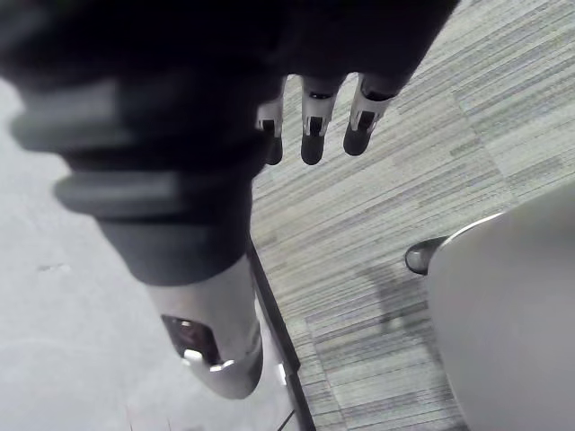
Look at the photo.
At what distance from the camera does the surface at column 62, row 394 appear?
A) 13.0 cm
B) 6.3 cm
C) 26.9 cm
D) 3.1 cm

C) 26.9 cm

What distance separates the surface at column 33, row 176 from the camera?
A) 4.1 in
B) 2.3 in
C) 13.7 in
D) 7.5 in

C) 13.7 in

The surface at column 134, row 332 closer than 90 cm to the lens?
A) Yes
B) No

A) Yes

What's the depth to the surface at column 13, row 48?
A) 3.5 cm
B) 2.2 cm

A) 3.5 cm

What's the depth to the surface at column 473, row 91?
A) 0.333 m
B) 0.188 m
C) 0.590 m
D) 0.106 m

C) 0.590 m

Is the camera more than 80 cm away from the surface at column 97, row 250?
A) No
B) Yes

A) No

